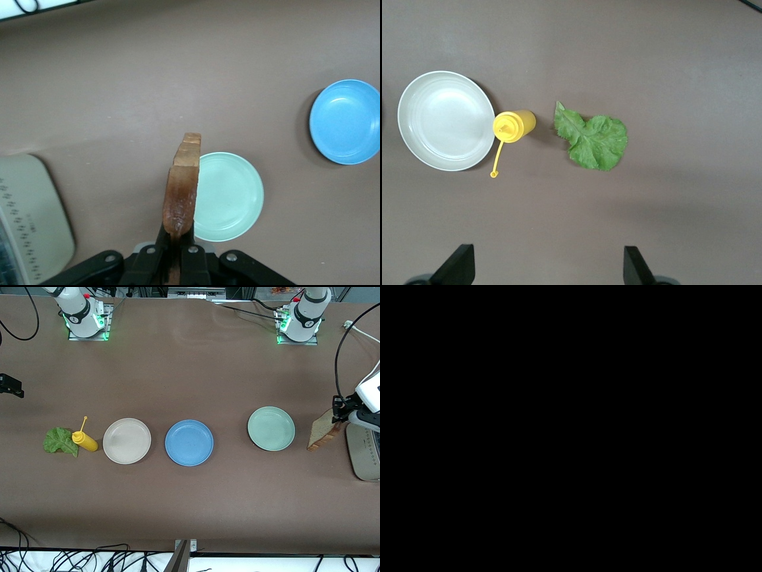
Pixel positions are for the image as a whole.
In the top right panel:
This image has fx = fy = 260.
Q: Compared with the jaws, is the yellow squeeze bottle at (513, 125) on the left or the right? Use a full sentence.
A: The yellow squeeze bottle at (513, 125) is positioned to the gripper's left.
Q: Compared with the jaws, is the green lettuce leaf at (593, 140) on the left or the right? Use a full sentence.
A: The green lettuce leaf at (593, 140) is positioned to the gripper's right.
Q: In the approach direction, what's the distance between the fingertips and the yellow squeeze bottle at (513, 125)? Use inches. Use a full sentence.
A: The approach depth from the fingertips to the yellow squeeze bottle at (513, 125) is about 8.7 in.
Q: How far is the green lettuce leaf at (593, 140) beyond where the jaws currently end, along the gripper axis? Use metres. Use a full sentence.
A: The green lettuce leaf at (593, 140) lies ahead of the gripper tips, along the gripper axis, by 0.360 m.
